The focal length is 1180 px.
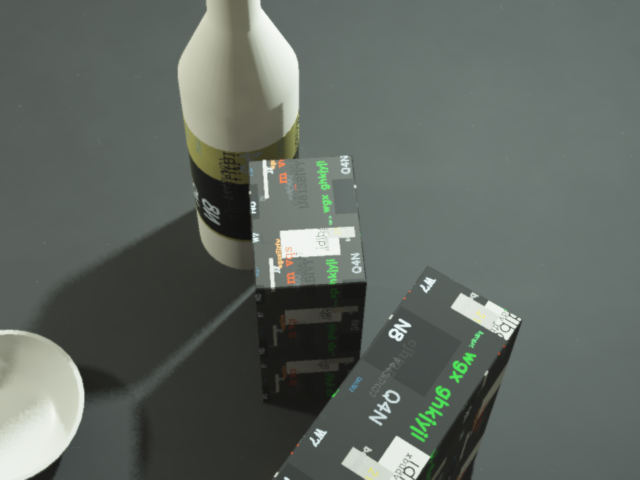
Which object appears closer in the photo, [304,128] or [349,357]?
[349,357]

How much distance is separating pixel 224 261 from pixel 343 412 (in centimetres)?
30.1

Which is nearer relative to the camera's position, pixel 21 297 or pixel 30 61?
pixel 21 297

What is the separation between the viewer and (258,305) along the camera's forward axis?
70.5cm

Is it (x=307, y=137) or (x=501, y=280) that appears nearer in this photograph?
(x=501, y=280)

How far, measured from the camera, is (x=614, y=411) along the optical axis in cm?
82.7

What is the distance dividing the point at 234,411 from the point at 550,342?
233 mm

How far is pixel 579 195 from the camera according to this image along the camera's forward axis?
0.92m

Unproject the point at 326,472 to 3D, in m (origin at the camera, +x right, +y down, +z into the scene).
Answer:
(0.003, 0.115, 0.584)

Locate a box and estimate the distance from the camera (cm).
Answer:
(306, 274), 69.3 cm

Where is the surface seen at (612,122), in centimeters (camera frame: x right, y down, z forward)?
(23.8, -9.5, 96.0)

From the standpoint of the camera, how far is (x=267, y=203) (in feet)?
2.36

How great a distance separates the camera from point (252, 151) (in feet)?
2.48

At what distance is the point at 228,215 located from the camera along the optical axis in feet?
2.70

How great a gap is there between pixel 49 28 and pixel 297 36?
0.21 meters

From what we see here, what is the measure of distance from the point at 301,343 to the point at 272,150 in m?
0.13

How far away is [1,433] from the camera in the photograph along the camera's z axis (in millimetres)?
809

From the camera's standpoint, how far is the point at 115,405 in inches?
32.48
